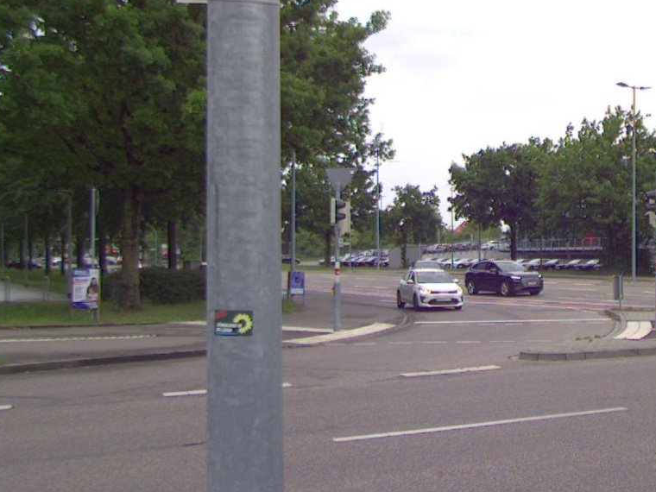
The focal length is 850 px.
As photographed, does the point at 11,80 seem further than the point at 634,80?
No

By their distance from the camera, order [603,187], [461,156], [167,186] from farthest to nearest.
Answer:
[461,156]
[603,187]
[167,186]

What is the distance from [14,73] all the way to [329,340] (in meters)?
10.5

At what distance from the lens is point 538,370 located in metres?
10.5

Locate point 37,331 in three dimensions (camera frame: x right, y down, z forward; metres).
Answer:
(-5.28, 1.53, 17.12)

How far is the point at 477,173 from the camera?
7079 cm

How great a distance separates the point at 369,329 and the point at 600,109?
158 feet

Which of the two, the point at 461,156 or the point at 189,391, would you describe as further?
the point at 461,156

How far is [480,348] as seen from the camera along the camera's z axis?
1317 centimetres

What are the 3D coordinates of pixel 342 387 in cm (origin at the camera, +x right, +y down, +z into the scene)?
(18, 153, 966)

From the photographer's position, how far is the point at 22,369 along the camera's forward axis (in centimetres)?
1267

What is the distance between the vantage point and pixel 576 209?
66.6m

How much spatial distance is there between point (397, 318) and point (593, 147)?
42645 millimetres

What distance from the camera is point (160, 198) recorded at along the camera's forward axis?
28.1 metres

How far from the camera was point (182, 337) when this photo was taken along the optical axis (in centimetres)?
1637

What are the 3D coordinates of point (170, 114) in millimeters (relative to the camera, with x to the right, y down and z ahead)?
(-4374, -3631, 25624)

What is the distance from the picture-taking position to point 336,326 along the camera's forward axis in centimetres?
2011

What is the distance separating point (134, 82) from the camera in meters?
25.0

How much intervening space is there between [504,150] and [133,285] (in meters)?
48.7

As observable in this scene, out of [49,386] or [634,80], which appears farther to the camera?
[634,80]

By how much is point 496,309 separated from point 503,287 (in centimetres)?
1231

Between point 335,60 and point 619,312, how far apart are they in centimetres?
1124

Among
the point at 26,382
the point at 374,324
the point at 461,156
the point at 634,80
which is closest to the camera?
the point at 26,382
